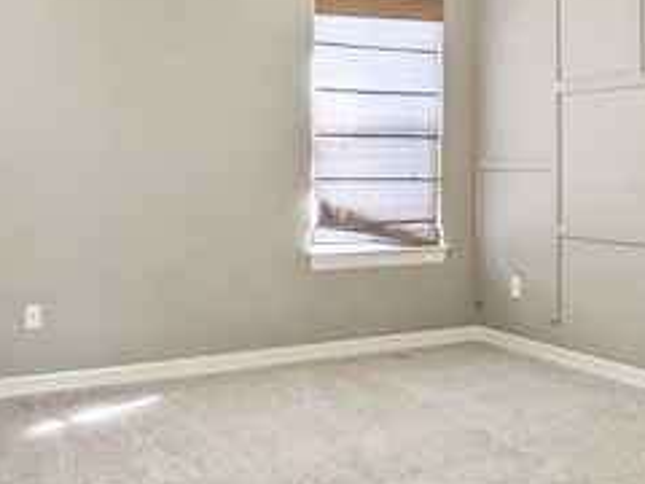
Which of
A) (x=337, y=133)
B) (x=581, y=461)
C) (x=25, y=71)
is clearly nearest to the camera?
(x=581, y=461)

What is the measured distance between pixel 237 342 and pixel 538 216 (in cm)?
187

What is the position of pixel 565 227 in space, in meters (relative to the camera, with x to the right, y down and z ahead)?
(1.34, -0.10, 4.58)

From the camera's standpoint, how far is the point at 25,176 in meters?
3.89

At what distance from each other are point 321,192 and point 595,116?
1554 millimetres

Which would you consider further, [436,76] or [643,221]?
[436,76]

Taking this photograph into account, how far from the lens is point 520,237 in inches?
193

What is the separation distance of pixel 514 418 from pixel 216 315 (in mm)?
1634

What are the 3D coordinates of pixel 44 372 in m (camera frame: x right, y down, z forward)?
(-1.37, 0.63, 4.02)

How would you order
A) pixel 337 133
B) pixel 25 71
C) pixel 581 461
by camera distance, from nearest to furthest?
1. pixel 581 461
2. pixel 25 71
3. pixel 337 133

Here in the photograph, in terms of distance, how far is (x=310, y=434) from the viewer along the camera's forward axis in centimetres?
350

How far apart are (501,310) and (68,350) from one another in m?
2.57

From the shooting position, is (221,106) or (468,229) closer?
(221,106)

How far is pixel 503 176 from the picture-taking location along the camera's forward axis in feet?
16.4

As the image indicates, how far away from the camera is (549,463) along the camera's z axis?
320 cm

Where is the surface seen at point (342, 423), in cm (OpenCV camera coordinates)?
(8, 77, 364)

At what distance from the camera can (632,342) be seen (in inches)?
168

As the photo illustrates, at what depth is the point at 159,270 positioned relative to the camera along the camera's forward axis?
425 cm

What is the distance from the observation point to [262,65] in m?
4.44

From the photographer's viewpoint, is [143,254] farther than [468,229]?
No

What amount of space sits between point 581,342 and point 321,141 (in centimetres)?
181

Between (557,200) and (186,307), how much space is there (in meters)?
2.15

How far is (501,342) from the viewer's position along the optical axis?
16.7 ft
